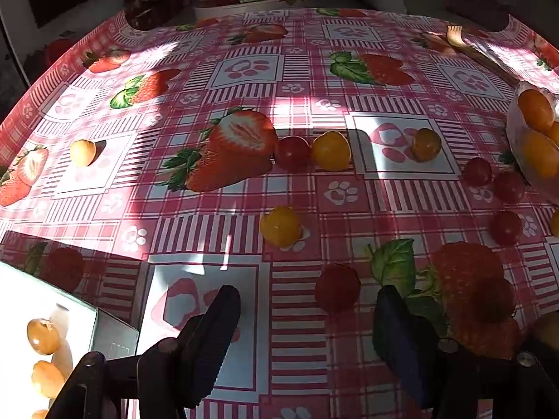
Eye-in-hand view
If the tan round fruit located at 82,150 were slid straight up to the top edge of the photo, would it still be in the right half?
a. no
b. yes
a
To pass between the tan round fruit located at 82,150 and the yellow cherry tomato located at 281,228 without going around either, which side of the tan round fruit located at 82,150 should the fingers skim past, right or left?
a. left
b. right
b
